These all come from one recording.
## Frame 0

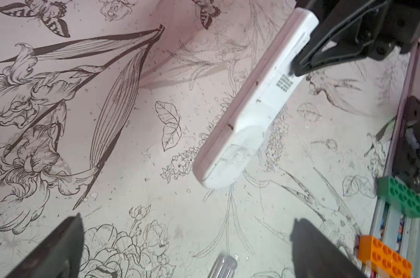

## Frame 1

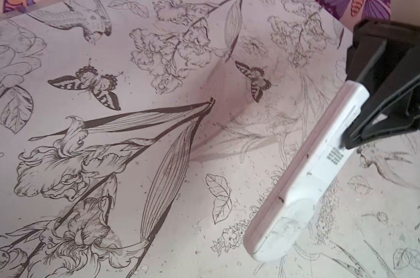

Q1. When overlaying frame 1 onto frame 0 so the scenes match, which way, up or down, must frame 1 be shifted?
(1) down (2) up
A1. (2)

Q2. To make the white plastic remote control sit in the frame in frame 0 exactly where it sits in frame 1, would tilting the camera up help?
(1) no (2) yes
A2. (2)

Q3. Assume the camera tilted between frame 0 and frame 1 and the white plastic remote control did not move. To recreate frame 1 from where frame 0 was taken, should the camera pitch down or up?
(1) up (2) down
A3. (1)

